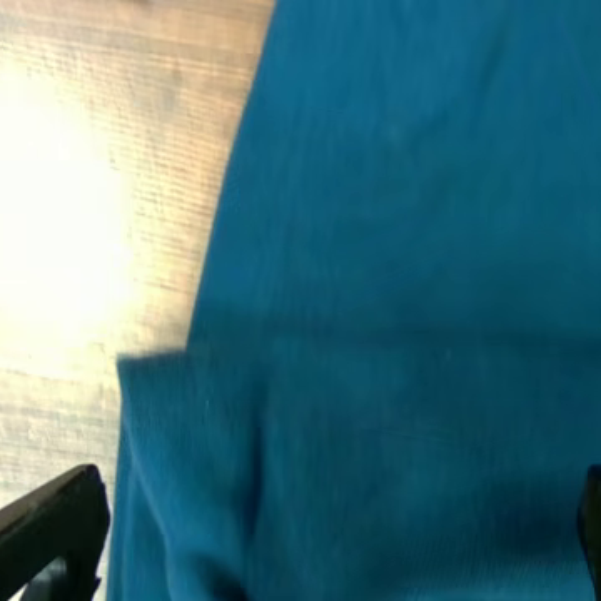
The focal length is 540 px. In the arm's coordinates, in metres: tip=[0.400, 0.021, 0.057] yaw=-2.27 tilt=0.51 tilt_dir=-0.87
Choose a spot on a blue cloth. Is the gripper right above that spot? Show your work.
Blue cloth: at (541, 277)
Spot straight below the gripper: (325, 429)
Error right in the image ~ 0.068 m
Error up in the image ~ 0.045 m
Image right, in the arm's axes = (cos(yaw), sin(yaw)) = (cos(-2.27), sin(-2.27)) = (-0.644, -0.765)
Image up, in the arm's axes = (-sin(yaw), cos(yaw)) = (0.765, -0.644)
Move = error right * image right + error up * image up = 0.068 * (-0.644, -0.765) + 0.045 * (0.765, -0.644) = (-0.009, -0.081) m
Goal = tip + move = (0.400, 0.021) + (-0.009, -0.081) = (0.391, -0.060) m
Length of the move = sqrt((-0.009)**2 + (-0.081)**2) = 0.081 m
Lined up (within 0.02 m)? 0.081 >= 0.02, so no
